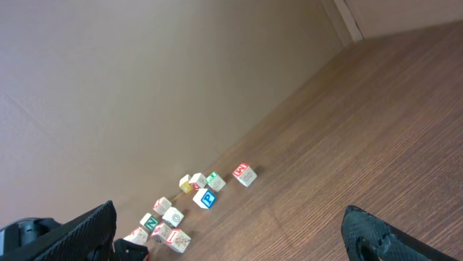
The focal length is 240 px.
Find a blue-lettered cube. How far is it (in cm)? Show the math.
Location: (205, 198)
Edges: (197, 193), (213, 204)
Size in the image = √((213 − 197)² + (204 − 193)²) = 19 px
True size ≈ 4.1 cm
Distance from the camera = focal length × true size / size in the image = 240 × 4.1 / 19 = 51.8 cm
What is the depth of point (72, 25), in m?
0.491
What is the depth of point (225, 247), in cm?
36.9
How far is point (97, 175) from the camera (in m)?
0.578
